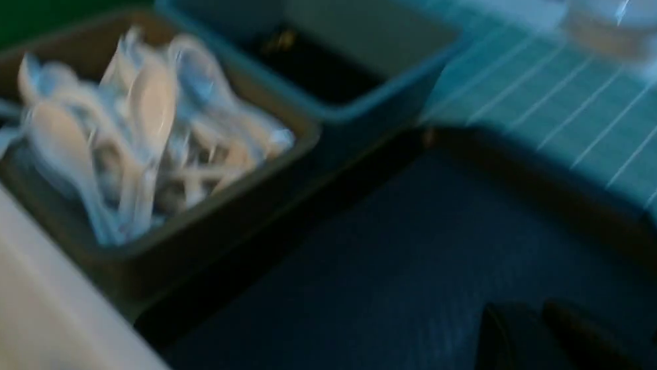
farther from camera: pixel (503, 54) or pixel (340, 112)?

pixel (503, 54)

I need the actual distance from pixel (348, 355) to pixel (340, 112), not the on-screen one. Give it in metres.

around 0.218 m

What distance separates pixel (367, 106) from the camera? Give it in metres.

around 0.566 m

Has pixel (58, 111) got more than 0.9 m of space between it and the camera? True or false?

false

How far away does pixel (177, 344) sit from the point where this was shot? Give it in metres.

around 0.461 m

